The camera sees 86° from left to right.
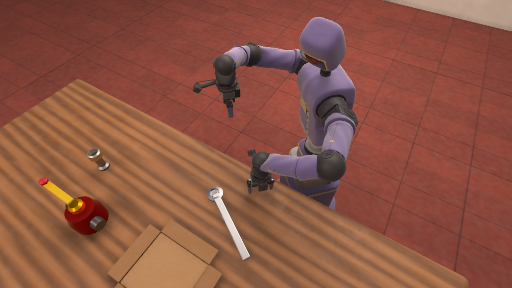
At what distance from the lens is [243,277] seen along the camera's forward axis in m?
0.84

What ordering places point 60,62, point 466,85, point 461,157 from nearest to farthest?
point 461,157, point 466,85, point 60,62

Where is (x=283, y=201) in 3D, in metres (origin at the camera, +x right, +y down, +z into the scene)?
(0.099, 0.207, 0.995)

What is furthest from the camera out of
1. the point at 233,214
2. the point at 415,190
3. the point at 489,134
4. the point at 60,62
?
the point at 60,62

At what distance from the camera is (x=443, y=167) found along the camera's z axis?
2094mm

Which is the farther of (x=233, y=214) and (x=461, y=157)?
(x=461, y=157)

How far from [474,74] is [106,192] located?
337.8cm

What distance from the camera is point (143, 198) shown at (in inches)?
39.48

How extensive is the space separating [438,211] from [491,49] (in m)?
2.33

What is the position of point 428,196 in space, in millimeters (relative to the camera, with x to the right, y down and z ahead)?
(1216, 370, 1945)

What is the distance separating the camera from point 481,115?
7.960 feet

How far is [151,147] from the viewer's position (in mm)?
1145

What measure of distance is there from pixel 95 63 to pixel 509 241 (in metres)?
3.77

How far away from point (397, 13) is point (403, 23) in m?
0.24

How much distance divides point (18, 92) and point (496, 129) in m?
4.30

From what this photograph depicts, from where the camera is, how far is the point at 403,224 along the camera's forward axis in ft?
5.97

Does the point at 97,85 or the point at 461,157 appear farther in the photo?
the point at 97,85

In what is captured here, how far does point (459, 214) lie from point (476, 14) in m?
2.82

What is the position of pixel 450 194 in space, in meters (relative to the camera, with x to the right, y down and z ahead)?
(1.378, 0.358, 1.954)

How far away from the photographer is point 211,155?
1.12m

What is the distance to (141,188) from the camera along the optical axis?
1028 mm

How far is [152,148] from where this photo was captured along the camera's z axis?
114.2 cm

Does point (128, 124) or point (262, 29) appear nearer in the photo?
point (128, 124)
